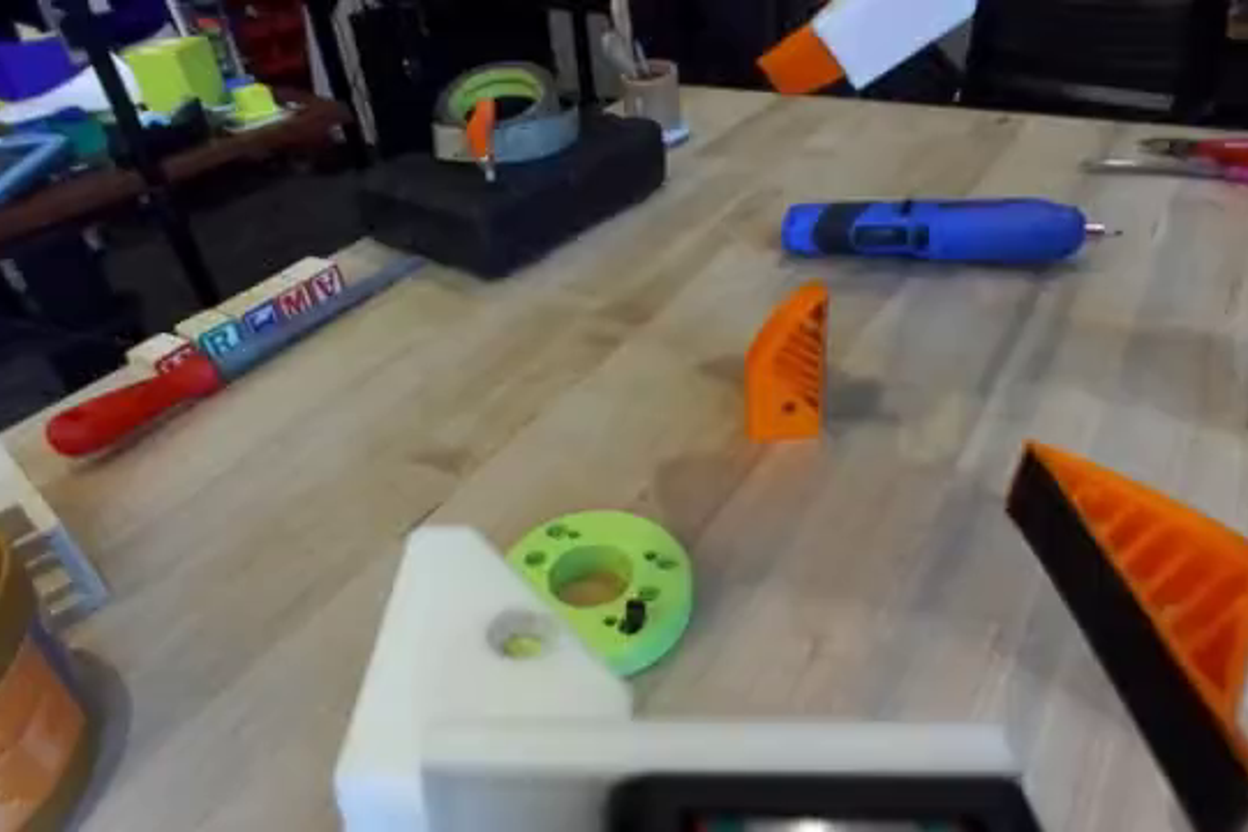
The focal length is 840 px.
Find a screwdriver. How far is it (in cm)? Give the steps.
Position in the image: (934, 229)
Endpoints: (782, 231), (1105, 231)
Apparent span = 1105 - 782 = 323 px
Real span ~ 23.9 cm
Distance = focal length * real span / apparent span = 840 * 23.9 / 323 = 62.2 cm
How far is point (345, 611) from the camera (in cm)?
39.7
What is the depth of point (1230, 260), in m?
0.58
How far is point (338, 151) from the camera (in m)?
3.49
